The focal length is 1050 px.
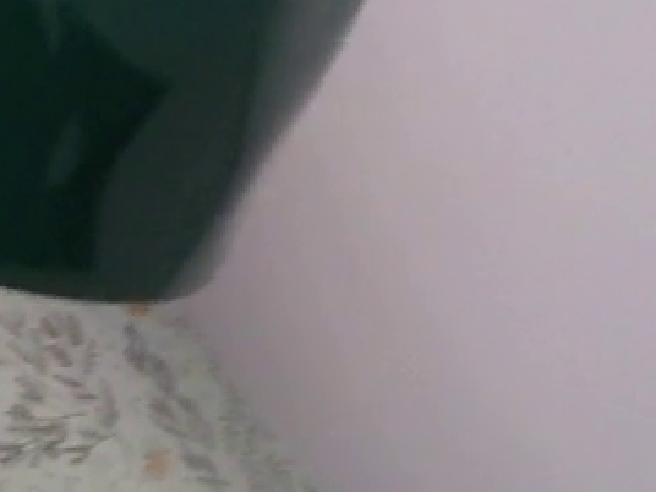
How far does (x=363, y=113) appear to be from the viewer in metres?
0.541

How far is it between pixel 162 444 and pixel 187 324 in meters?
0.087

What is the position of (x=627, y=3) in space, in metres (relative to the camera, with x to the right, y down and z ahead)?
(0.126, -0.104, 0.471)

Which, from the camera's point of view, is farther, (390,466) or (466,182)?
(390,466)

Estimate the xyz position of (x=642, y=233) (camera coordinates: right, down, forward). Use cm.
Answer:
(14.2, -0.6, 50.7)

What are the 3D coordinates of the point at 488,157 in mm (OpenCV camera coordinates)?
(75, -43, 524)

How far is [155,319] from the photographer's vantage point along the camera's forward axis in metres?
0.616

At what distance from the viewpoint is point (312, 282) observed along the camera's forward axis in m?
0.593

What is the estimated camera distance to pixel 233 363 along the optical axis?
63.6 centimetres

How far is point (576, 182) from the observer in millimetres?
510

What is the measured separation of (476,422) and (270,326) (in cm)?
12.7

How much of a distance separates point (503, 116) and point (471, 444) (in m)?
0.186

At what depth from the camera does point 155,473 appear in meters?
0.559

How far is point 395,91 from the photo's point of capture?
529 millimetres

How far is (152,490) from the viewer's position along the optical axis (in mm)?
552

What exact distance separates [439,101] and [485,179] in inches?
1.75

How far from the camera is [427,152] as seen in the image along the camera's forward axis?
1.757 feet

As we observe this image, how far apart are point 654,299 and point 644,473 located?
3.79 inches

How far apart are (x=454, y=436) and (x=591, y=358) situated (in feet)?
0.307
